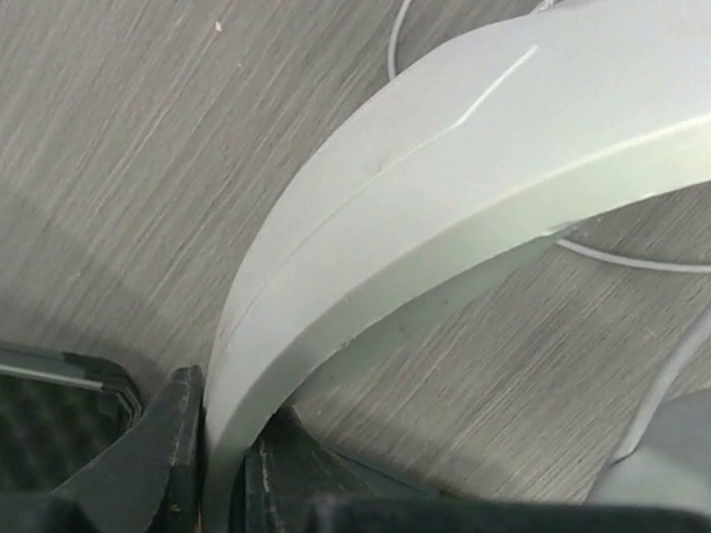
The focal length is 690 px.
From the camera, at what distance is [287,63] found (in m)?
0.41

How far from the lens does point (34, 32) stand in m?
0.45

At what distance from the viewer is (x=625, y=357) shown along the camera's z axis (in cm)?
38.0

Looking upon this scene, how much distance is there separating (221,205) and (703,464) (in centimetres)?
30.6

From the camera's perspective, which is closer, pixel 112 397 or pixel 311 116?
pixel 112 397

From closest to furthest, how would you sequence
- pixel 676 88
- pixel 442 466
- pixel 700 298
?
pixel 676 88, pixel 700 298, pixel 442 466

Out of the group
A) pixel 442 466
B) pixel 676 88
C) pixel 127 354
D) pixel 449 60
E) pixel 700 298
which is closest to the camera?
pixel 676 88

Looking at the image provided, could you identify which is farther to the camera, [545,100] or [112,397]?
[112,397]

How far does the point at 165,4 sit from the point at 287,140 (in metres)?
0.12

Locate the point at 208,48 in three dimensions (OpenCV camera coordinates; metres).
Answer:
(-0.091, -0.134, 0.424)

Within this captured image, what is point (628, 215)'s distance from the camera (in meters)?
0.38

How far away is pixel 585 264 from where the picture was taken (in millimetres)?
383

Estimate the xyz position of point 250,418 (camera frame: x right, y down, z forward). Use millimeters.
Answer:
(-15, 22, 98)

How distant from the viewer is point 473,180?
8.1cm

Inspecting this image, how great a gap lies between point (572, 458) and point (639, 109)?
13.51 inches

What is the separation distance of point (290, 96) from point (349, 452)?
213mm

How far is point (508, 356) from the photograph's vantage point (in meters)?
0.39

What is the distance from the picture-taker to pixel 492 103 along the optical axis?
3.39 inches

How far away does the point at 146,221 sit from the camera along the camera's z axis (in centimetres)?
43.7

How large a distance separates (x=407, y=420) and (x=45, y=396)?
209mm

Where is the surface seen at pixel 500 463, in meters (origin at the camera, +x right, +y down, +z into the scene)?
(0.078, 0.109, 0.394)

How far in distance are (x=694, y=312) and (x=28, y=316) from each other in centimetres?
40.5
